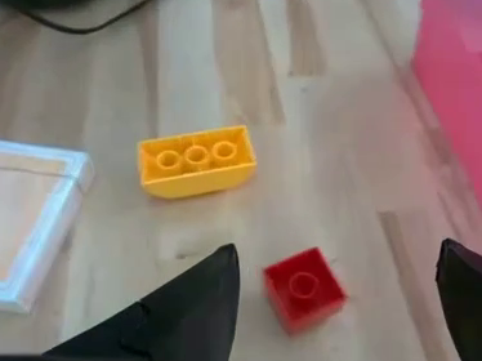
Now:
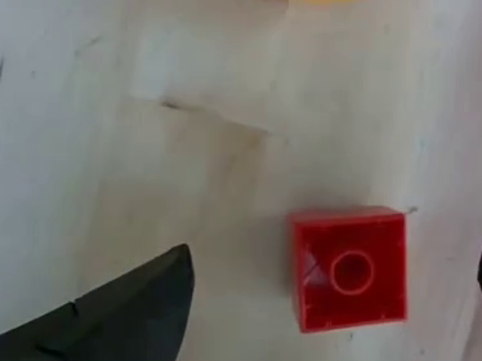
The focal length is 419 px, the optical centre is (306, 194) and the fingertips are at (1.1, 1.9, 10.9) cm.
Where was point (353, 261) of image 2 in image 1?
[301, 279]
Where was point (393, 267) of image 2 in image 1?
[325, 273]
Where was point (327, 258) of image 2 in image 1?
[285, 281]
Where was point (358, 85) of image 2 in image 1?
[272, 210]
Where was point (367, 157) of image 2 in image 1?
[294, 241]
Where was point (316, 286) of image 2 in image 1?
[285, 297]
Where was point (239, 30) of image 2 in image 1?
[204, 212]
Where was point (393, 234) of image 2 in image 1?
[316, 256]
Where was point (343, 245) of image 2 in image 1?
[291, 272]
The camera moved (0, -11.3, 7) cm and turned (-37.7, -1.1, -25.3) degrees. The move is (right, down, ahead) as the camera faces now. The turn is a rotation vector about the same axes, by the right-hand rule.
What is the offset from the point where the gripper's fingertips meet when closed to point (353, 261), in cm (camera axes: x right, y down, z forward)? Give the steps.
Same point in image 1: (301, 279)
Lens distortion: small
Corrected for the turn = (301, 279) rotated by (37.7, 1.1, 25.3) degrees = (336, -12)
Shift in y = -12 - 261 = -273 px
Pixels from centre = -12 - 194 = -206 px
Depth = (focal length * move down - pixels from centre * move ahead) / shift = (419 * (-11.3) - (-206) * 7) / (-273) = (-4734.7 - (-1442)) / (-273) = -3292.7 / (-273) = 12.1 cm
Right of the camera = (x - centre x) * depth / focal length = (353 - 306) * 12.1 / 419 = 1.4 cm
Down from the camera = (y - centre y) * depth / focal length = (261 - 194) * 12.1 / 419 = 1.9 cm
From the fingertips = (right, down, depth) - fingertips = (1.4, 1.9, 12.1) - (1.1, 1.9, 10.9) = (0.3, 0.0, 1.2) cm
Between the fingers? maybe
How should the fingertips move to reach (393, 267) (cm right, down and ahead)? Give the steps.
Same point in image 1: (325, 273)
Lens distortion: small
Corrected for the turn = (325, 273) rotated by (37.7, 1.1, 25.3) degrees = (362, -7)
Shift in y = -7 - 267 = -274 px
Pixels from centre = -7 - 194 = -201 px
Depth = (focal length * move down - pixels from centre * move ahead) / shift = (419 * (-11.3) - (-201) * 7) / (-274) = (-4734.7 - (-1407)) / (-274) = -3327.7 / (-274) = 12.1 cm
Right of the camera = (x - centre x) * depth / focal length = (393 - 306) * 12.1 / 419 = 2.5 cm
Down from the camera = (y - centre y) * depth / focal length = (267 - 194) * 12.1 / 419 = 2.1 cm
From the fingertips = (right, down, depth) - fingertips = (2.5, 2.1, 12.1) - (1.1, 1.9, 10.9) = (1.4, 0.2, 1.2) cm
Between the fingers? maybe
